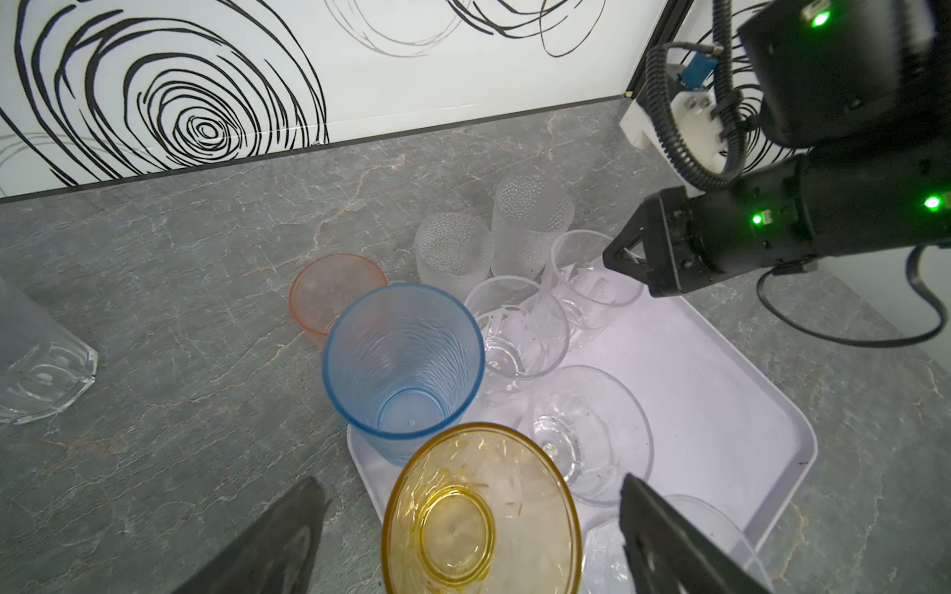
If this image is rotated 90 degrees clockwise, would the ribbed blue tumbler located at (394, 322) end up below or above the gripper?

Above

Would the test x < width / 2 evaluate to true for the tray located at (734, 438)?

No

Turning the photo 90 degrees so its left edge becomes the bottom, would the ribbed blue tumbler located at (394, 322) be below or above the gripper?

Below

